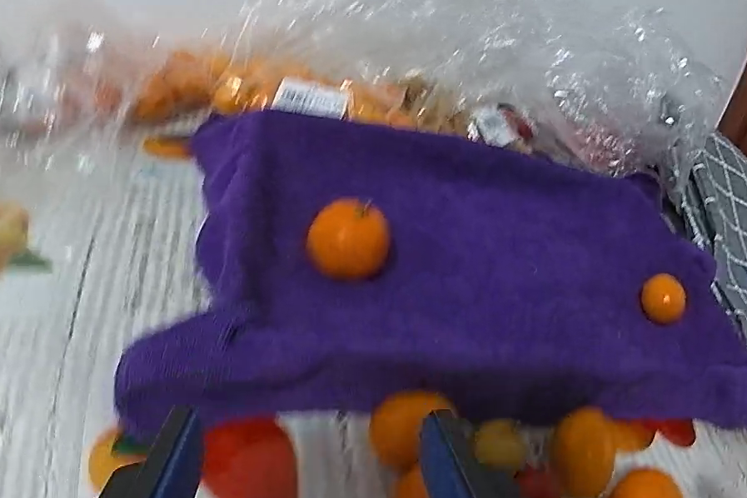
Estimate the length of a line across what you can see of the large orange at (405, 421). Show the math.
Physical span ≈ 3.3 cm
Opposite edges: (380, 459), (426, 392)
Span in pixels = √((426 − 380)² + (459 − 392)²) = 81 px
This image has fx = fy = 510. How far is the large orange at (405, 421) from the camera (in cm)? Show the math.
Distance from the camera = focal length × physical span / span in pixels = 510 × 3.3 / 81 = 20.8 cm
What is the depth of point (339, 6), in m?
0.395
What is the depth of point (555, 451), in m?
0.207
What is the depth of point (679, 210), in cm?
40.1
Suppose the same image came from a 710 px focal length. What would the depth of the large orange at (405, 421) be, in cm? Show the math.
Distance from the camera = focal length × physical span / span in pixels = 710 × 3.3 / 81 = 28.9 cm
